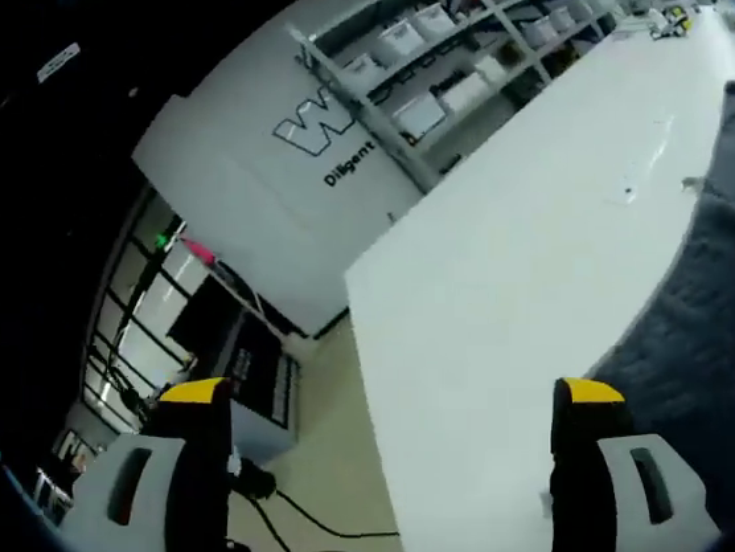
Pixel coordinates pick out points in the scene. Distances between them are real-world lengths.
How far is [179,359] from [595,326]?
4.394 m

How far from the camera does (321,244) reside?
2.402 metres

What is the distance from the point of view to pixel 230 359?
1.728 metres

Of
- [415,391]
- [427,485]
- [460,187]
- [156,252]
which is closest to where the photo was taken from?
[427,485]

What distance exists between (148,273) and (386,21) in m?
3.897

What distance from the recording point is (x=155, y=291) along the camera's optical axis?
289.6cm

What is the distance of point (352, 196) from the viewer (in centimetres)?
237.9

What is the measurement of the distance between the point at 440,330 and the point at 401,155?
203.8cm

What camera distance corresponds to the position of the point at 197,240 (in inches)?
83.30

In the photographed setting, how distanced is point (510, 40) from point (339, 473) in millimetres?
3938

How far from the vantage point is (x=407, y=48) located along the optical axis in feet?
4.698

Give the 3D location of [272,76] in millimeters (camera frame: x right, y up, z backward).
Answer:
(-868, 1721, -1898)

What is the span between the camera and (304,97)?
202.0 centimetres

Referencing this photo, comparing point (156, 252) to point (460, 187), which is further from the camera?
point (156, 252)

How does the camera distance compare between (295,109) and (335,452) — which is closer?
(335,452)

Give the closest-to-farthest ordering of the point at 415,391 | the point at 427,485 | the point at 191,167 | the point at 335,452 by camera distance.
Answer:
the point at 427,485
the point at 415,391
the point at 335,452
the point at 191,167

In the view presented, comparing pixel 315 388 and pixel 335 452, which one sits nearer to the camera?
pixel 335 452

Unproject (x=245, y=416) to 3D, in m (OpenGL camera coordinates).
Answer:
(-0.797, -0.905, -1.523)

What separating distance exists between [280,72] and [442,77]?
1.486 metres

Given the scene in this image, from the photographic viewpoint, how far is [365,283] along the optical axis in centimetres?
69.1

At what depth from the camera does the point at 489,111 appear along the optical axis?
2.188m

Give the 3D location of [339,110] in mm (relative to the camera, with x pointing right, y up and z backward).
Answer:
(-266, 1412, -2106)

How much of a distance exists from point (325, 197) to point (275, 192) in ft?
1.457
